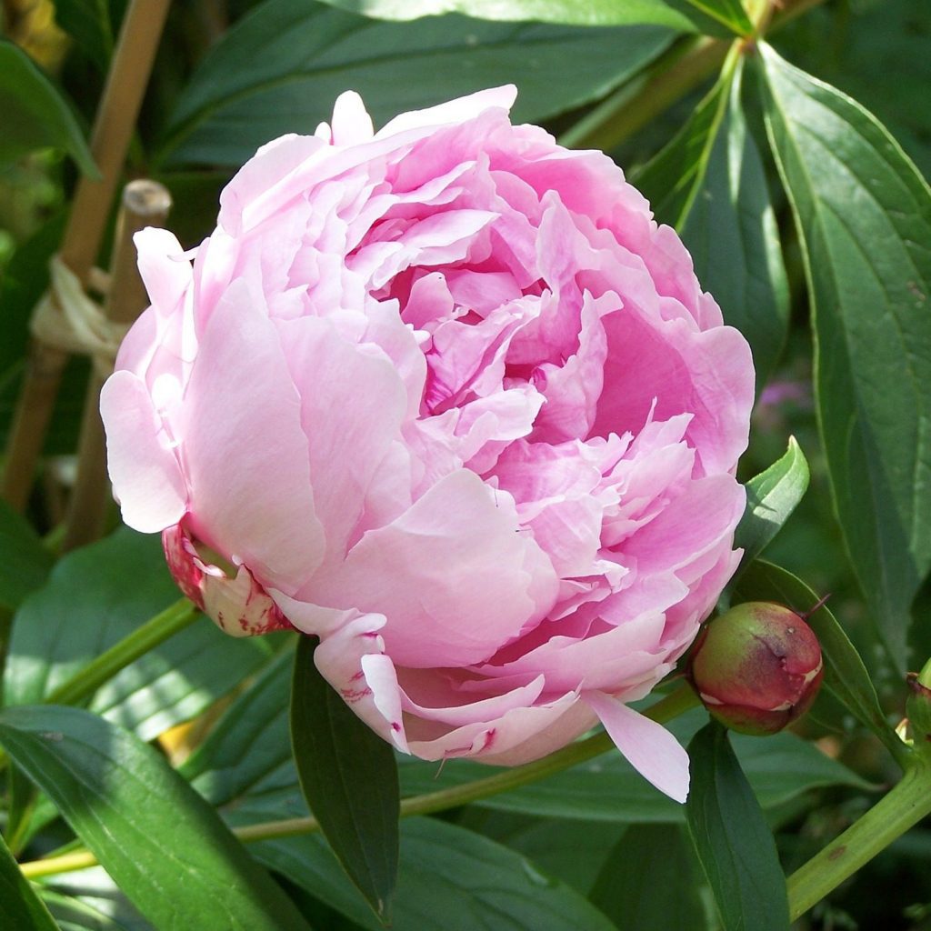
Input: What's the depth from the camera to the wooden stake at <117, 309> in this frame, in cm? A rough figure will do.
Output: 49 cm
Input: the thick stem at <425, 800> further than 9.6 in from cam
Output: yes
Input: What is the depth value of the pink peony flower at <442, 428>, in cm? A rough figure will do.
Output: 34 cm
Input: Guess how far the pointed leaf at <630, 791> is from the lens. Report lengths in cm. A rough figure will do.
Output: 45 cm
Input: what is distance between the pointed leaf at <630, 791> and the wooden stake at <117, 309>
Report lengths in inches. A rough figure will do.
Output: 7 in
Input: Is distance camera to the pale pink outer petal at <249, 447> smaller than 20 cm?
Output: no
